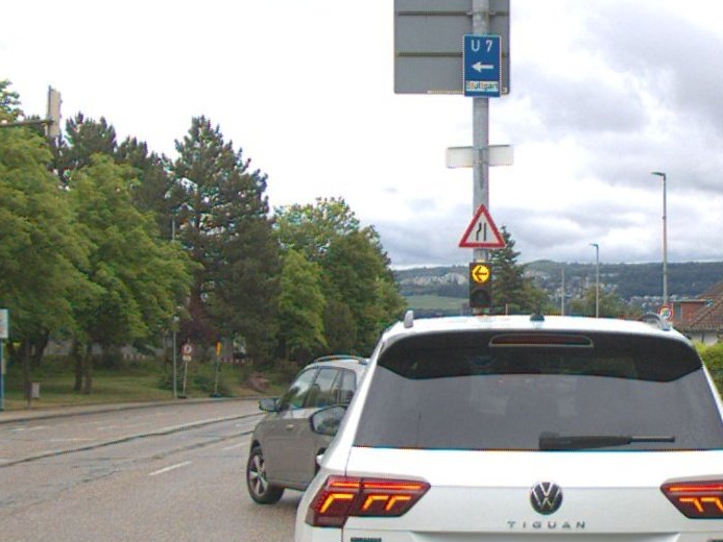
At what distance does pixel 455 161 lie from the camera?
2900cm

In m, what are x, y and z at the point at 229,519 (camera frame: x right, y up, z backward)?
(-1.25, -2.25, -16.16)

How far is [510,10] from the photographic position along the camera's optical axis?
29.0 metres

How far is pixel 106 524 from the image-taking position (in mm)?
16166

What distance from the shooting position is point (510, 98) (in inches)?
1140

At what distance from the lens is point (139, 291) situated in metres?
77.0

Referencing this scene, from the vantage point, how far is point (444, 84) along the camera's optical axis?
29095 mm

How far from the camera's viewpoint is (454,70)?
2917 centimetres

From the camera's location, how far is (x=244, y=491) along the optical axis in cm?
1985

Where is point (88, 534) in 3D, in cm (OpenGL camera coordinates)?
(-240, -223, -1522)

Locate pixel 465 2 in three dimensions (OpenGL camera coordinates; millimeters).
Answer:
(1807, 4394, -29118)

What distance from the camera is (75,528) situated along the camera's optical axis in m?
15.7
